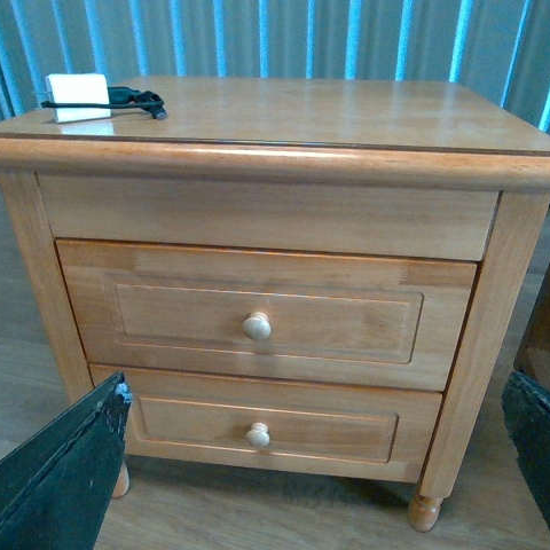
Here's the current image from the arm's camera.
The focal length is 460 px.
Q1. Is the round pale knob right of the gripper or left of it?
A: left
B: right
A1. A

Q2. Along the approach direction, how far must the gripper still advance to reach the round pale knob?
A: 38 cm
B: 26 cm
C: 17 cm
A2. B

